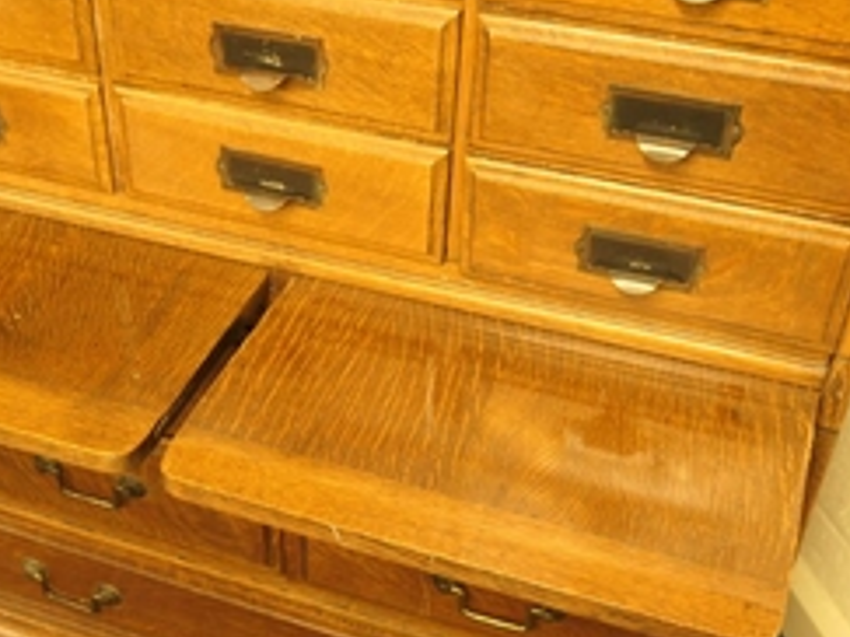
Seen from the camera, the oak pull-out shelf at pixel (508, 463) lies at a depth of 109.4 centimeters.
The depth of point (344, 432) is 111.8 centimeters.
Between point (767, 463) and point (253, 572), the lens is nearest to point (767, 463).
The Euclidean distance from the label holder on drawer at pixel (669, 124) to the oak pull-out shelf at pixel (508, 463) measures 24.7 centimeters.
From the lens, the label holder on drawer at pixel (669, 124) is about 106.8 centimeters away.
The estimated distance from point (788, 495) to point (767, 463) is 3.2 centimeters.
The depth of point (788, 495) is 107.4 centimeters.
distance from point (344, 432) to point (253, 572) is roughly 27.4 centimeters
